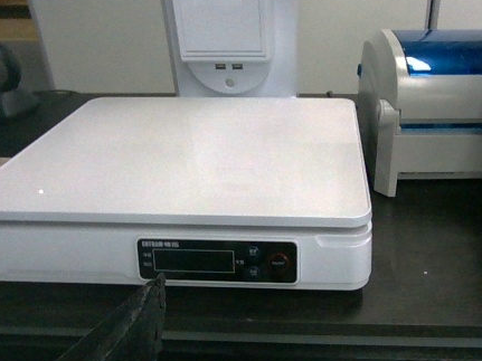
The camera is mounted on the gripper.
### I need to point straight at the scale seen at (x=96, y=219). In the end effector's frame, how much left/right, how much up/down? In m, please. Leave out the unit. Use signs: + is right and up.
(-0.181, -0.133)

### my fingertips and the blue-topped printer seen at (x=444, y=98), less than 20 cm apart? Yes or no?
No

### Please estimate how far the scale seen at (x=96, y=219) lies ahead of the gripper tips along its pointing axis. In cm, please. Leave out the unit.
22.6

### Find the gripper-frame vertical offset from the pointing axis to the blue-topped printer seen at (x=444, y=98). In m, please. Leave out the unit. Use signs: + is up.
-0.087

